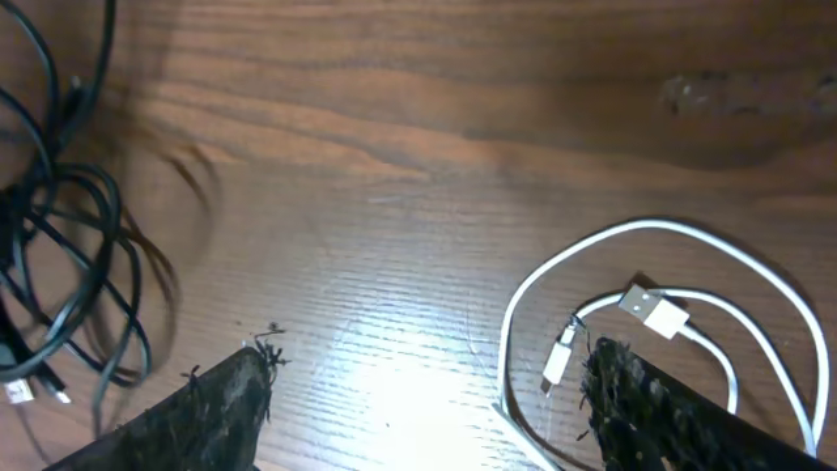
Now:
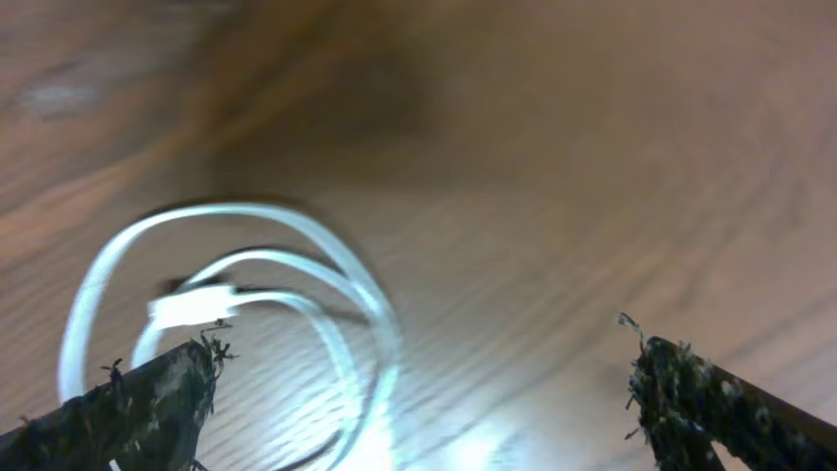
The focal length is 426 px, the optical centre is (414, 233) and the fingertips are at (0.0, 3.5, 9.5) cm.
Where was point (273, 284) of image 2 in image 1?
[718, 340]
